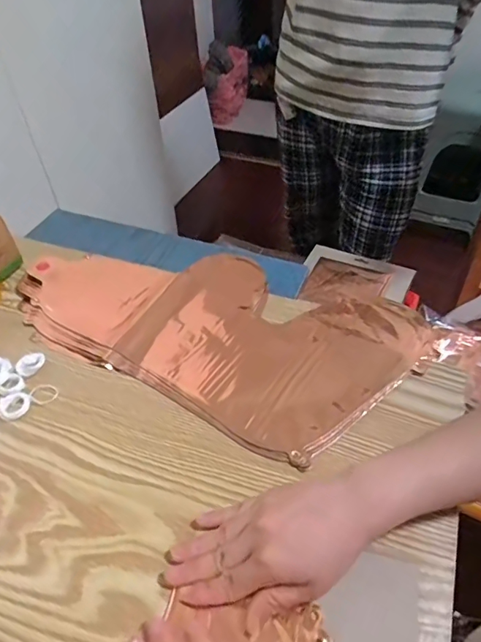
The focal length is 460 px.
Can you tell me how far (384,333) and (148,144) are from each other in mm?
1264

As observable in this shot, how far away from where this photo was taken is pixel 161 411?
1.424 feet

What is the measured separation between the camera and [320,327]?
50.2 cm

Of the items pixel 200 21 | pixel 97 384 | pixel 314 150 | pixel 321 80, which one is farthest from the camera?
pixel 200 21

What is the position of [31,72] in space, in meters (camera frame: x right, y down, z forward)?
(-0.600, -0.715, 1.322)

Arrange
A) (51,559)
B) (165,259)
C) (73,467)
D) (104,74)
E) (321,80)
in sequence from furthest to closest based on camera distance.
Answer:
1. (104,74)
2. (321,80)
3. (165,259)
4. (73,467)
5. (51,559)

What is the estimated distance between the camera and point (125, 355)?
18.61 inches

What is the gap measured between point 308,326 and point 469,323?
0.605 metres

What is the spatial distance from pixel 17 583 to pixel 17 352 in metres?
0.235

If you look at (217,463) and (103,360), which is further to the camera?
(103,360)

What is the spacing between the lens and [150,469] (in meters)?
0.397

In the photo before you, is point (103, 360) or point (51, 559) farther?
point (103, 360)

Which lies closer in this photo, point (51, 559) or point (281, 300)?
point (51, 559)

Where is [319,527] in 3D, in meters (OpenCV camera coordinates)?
(0.054, 0.142, 0.317)

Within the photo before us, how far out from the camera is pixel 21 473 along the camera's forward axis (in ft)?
1.307

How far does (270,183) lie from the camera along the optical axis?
120.2 cm

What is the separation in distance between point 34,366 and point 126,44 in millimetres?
1130

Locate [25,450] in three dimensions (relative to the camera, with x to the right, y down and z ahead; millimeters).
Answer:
(-192, 116, 413)

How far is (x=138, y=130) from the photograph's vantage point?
1478mm

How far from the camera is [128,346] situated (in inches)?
18.77

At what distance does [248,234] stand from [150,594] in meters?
1.180

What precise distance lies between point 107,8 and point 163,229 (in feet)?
2.400

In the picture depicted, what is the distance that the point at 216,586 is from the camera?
12.61 inches
